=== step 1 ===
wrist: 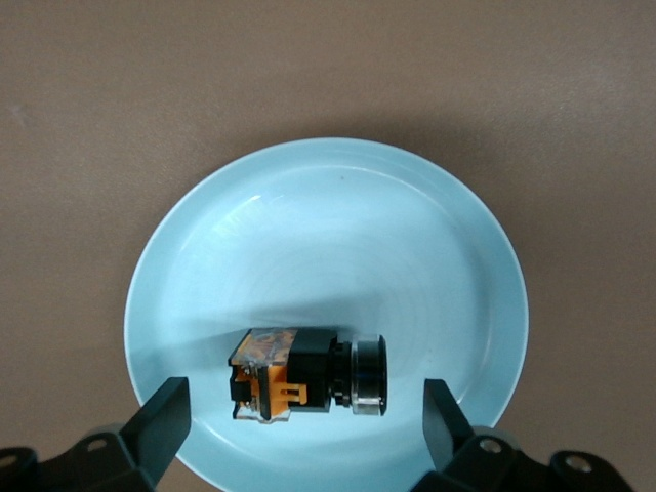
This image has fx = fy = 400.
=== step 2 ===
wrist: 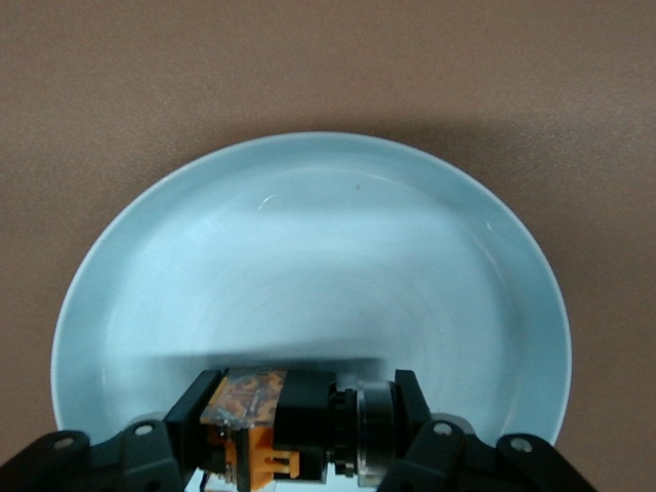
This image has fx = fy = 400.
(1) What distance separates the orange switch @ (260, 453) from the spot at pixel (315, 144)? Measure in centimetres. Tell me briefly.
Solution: About 9.8 centimeters apart.
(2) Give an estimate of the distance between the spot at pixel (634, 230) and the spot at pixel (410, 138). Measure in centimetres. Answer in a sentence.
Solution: They're about 9.8 centimeters apart.
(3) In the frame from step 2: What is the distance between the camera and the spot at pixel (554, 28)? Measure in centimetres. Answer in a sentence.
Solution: That's 13.8 centimeters.
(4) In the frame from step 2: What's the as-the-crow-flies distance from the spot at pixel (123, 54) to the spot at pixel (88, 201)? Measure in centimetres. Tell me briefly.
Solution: About 5.2 centimeters.
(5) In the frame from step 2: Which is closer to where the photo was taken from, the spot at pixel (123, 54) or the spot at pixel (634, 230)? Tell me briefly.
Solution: Looks like the spot at pixel (123, 54).
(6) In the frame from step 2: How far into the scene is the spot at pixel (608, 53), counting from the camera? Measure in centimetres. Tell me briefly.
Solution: About 14.1 centimeters.
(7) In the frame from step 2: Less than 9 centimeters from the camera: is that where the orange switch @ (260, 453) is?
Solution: No.
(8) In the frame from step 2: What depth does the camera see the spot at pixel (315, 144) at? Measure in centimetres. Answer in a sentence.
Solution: Its depth is about 12.7 centimeters.
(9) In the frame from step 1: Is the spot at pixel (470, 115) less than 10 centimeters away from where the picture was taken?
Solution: No.
